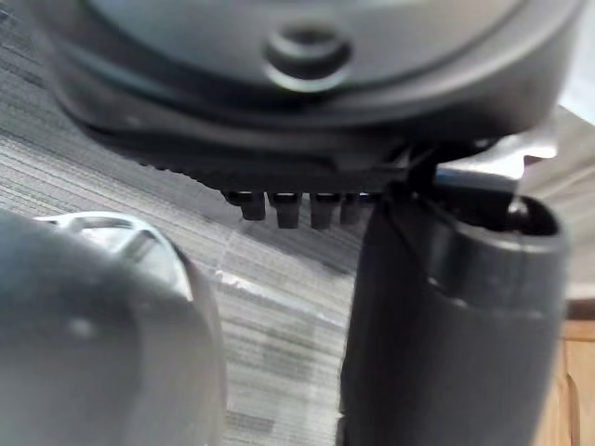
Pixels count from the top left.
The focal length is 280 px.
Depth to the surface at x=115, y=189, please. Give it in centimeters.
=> approximately 55.7 cm
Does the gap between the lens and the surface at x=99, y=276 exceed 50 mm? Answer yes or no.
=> yes
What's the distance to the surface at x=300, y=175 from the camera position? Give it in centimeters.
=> approximately 7.0 cm
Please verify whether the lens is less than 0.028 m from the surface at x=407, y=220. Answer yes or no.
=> no
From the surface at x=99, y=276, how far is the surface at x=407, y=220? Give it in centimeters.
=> approximately 10.6 cm
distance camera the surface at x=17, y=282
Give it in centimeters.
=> approximately 7.7 cm
